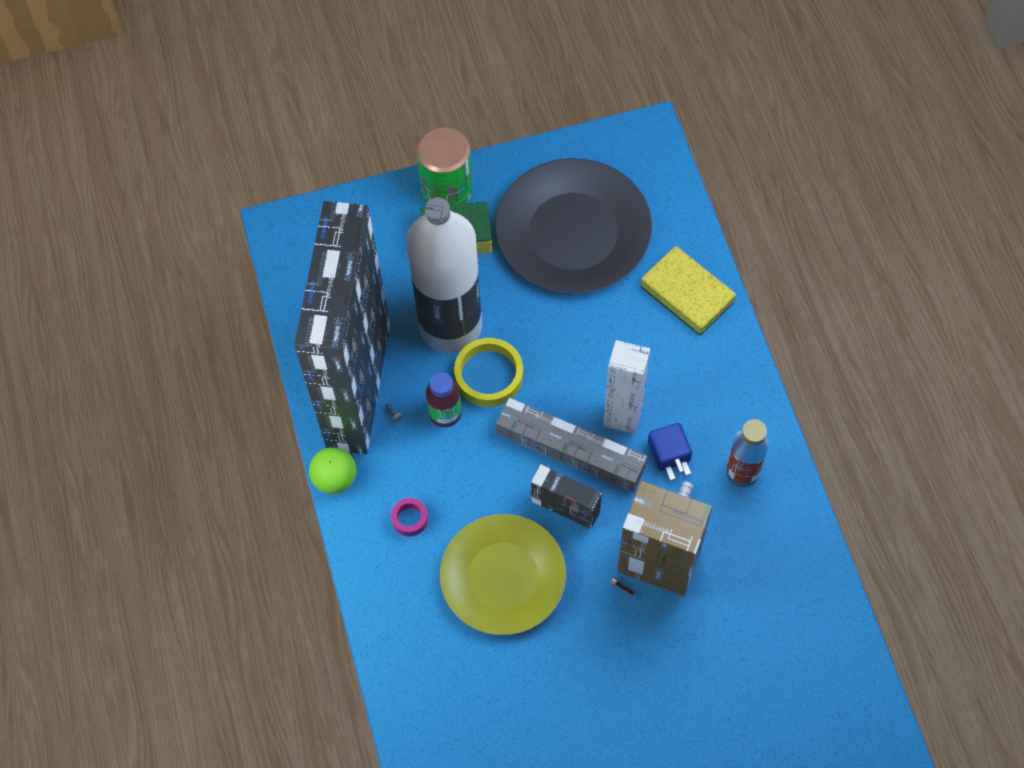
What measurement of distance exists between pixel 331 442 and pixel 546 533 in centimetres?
31.0

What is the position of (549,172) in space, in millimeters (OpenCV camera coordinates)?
(54, -304, 2369)

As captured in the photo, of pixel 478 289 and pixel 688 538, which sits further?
pixel 478 289

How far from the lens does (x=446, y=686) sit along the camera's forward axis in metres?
2.071

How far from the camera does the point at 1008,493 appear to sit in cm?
290.6

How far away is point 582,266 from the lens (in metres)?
2.317

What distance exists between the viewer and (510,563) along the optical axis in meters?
2.134

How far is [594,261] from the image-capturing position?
7.612ft

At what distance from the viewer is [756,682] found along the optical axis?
206.6cm

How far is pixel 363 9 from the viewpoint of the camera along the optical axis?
337.7cm

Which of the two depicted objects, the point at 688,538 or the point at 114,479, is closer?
the point at 688,538

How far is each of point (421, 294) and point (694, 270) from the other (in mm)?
401

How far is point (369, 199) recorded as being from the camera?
93.47 inches

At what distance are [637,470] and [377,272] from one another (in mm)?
425

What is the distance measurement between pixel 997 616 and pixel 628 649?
0.998 meters

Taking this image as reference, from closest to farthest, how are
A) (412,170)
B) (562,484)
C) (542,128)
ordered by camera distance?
(562,484)
(412,170)
(542,128)

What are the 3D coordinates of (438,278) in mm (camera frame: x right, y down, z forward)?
(-93, -133, 2076)
